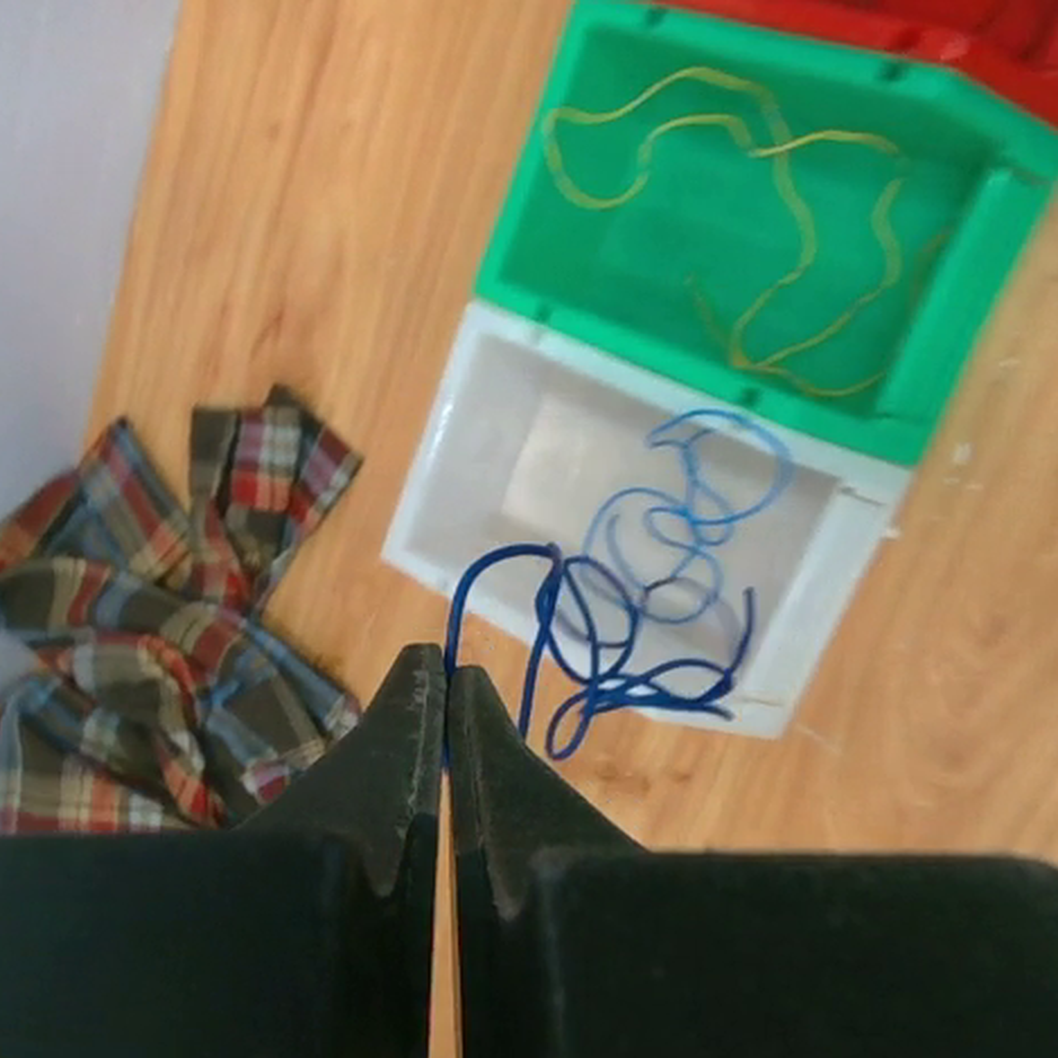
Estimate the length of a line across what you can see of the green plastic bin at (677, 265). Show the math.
True size ≈ 18.0 cm
Edges: (538, 114), (993, 299)
Size in pixels = √((993 - 538)² + (299 - 114)²) = 491 px
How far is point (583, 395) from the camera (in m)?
0.459
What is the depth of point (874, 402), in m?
0.355
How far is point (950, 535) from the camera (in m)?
0.386
